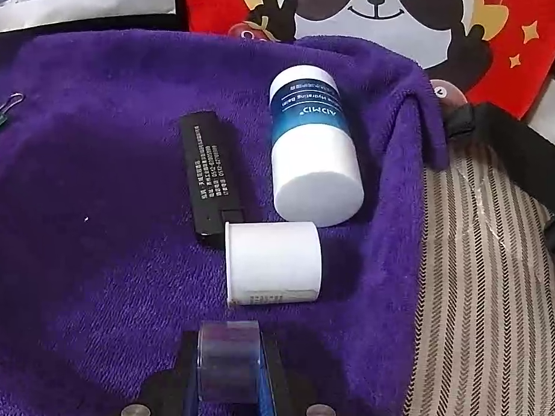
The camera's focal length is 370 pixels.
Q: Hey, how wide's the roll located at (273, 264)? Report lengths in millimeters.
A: Approximately 31 mm.
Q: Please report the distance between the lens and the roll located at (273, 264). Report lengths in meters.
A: Roughly 0.117 m.
